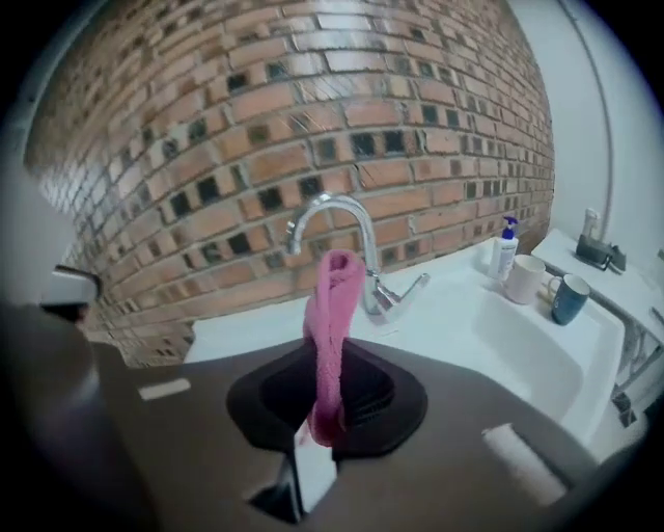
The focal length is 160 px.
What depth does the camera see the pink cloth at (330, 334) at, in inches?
3.6 inches or so.
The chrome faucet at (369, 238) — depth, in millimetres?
Its depth is about 253 millimetres.
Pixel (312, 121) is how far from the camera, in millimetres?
218 millimetres or so.
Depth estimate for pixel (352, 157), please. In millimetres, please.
Approximately 257 millimetres.
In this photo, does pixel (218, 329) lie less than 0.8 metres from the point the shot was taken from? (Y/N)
Y.
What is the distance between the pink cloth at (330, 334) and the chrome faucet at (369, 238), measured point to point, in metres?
Roughly 0.192 metres.
